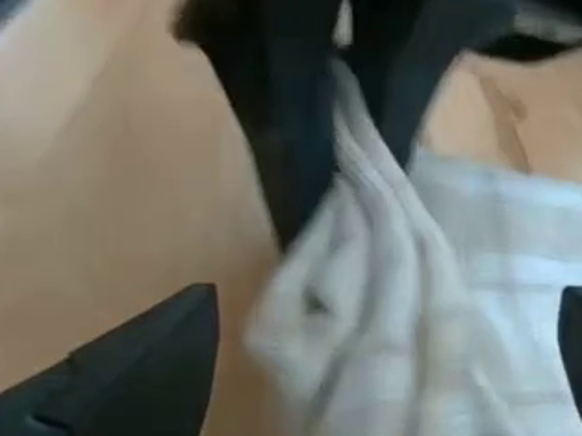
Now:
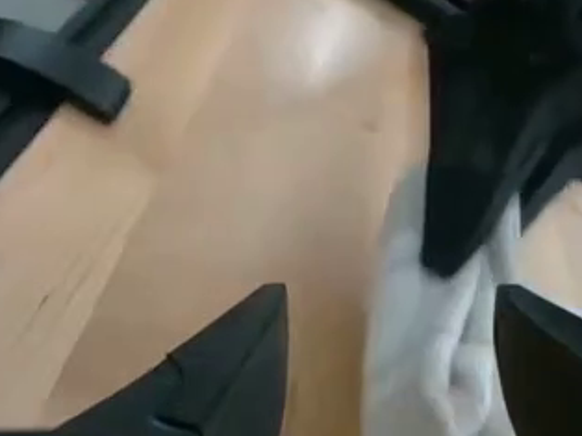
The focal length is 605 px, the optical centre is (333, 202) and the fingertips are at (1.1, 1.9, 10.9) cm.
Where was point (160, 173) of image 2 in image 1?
[8, 209]
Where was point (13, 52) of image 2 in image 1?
out of view
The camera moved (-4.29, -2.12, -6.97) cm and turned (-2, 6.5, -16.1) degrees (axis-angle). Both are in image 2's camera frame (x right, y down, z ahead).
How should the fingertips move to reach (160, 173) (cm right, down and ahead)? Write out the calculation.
Same point in image 1: (8, 209)
Lens distortion: small
Corrected for the turn = (8, 209) rotated by (2, -6.5, 16.1) degrees = (-72, 81)
Disparity in x = -72 − 160 = -232 px
Pixels from centre = -72 − 333 = -405 px
Depth = (focal length × move right − pixels from centre × move ahead) / disparity = (605 × (-4.29) − (-405) × (-6.97)) / (-232) = (-2595.45 − 2822.85) / (-232) = -5418.3 / (-232) = 23.4 cm
Right of the camera = (x − centre x) × depth / focal length = (160 − 333) × 23.4 / 605 = -6.7 cm
Down from the camera = (y − centre y) × depth / focal length = (173 − 202) × 23.4 / 605 = -1.1 cm
From the fingertips = (right, down, depth) − fingertips = (-6.7, -1.1, 23.4) − (1.1, 1.9, 10.9) = (-7.8, -3.0, 12.5) cm
Between the fingers? no
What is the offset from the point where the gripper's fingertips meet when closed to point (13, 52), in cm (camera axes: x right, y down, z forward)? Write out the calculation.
Same point in image 1: out of view, so can't triangulate
Depth by eye ≈ 22.2 cm
Right of the camera = (x − centre x) × depth / focal length = (13 − 333) × 22.2 / 605 = -11.7 cm
Down from the camera = (y − centre y) × depth / focal length = (52 − 202) × 22.2 / 605 = -5.5 cm
From the fingertips = (right, down, depth) − fingertips = (-11.7, -5.5, 22.2) − (1.1, 1.9, 10.9) = (-12.8, -7.4, 11.3) cm
Between the fingers? no
